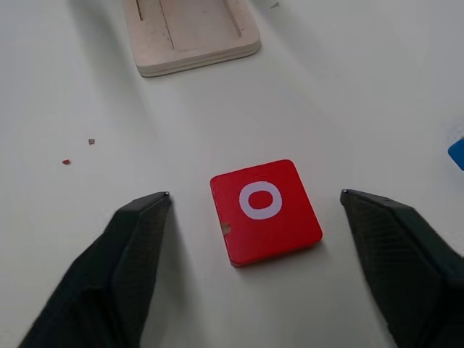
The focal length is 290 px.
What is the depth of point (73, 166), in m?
0.115
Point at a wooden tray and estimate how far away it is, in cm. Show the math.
Position in the image: (176, 35)
Edge pixels: (130, 40), (251, 17)
Span in the image = √((251 - 130)² + (40 - 17)²) = 123 px
True span ≈ 6.3 cm
Distance = focal length · true span / span in the image = 290 · 6.3 / 123 = 14.9 cm
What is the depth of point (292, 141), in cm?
12.0
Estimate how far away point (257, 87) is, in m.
0.134
